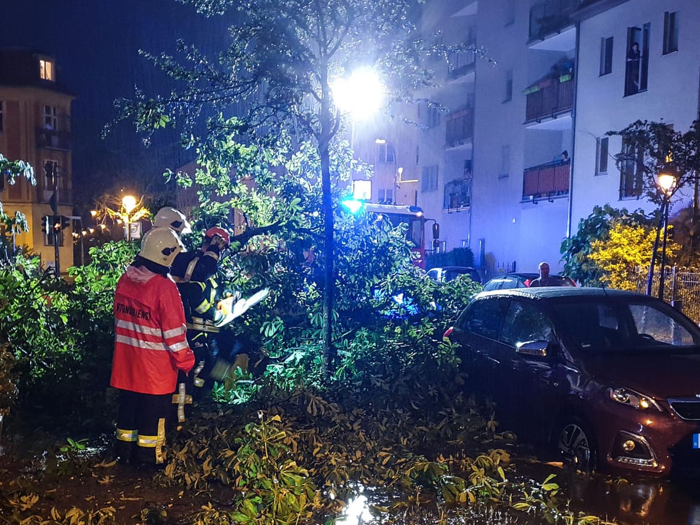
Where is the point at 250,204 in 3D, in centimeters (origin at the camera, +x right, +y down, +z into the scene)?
(-110, -64, 845)

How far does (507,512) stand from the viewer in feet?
16.8

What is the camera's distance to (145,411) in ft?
18.9

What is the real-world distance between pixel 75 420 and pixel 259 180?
318cm

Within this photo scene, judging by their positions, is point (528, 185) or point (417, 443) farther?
point (528, 185)

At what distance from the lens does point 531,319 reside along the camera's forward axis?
690 centimetres

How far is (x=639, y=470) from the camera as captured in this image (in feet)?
18.6

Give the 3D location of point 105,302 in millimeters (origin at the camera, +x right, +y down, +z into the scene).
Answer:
(-2773, 459, 8595)

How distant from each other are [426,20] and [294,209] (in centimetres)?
3228

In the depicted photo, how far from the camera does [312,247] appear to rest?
7.84 metres

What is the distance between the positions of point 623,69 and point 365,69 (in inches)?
710

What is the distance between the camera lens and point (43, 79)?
48426 mm

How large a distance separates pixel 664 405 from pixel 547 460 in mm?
1127

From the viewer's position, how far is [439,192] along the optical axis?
38.1m

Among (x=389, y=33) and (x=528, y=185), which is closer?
(x=389, y=33)

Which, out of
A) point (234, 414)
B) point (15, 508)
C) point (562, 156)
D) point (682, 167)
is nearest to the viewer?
point (15, 508)

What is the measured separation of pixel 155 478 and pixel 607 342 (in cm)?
387

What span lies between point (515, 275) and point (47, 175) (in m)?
34.3

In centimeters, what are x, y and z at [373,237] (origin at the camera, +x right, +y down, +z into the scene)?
(25, -26, 802)

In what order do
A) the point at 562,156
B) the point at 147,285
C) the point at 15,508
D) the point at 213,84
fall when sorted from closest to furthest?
1. the point at 15,508
2. the point at 147,285
3. the point at 213,84
4. the point at 562,156

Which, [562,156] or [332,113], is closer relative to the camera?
[332,113]

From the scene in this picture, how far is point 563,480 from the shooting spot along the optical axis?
19.1 feet

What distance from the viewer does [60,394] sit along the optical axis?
25.5 feet
